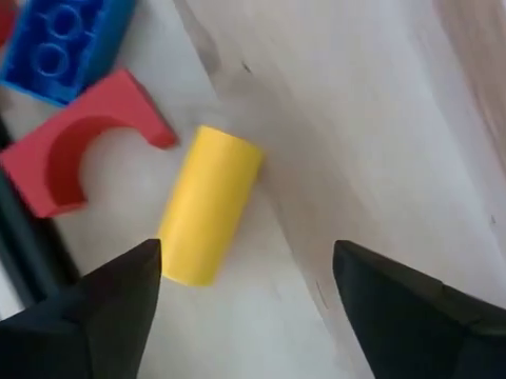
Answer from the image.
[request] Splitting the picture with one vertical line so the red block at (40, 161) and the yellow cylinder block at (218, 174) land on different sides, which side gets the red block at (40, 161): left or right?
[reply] left
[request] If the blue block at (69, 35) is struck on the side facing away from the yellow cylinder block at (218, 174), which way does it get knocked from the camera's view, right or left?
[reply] right
